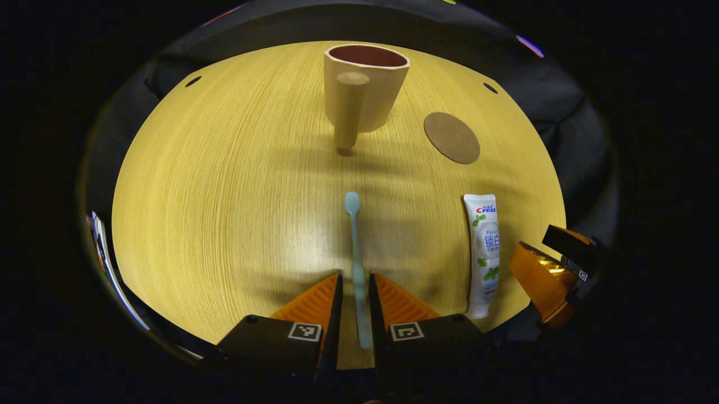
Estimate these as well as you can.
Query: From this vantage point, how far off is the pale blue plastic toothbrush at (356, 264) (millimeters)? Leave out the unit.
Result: 136
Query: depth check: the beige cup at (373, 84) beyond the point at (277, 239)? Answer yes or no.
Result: no
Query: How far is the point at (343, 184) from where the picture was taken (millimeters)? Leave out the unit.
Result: 153
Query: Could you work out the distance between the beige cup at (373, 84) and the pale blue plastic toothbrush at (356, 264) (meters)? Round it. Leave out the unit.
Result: 0.16
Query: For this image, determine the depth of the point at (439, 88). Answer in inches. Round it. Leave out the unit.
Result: 9
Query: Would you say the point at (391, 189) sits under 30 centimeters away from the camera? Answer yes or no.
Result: yes
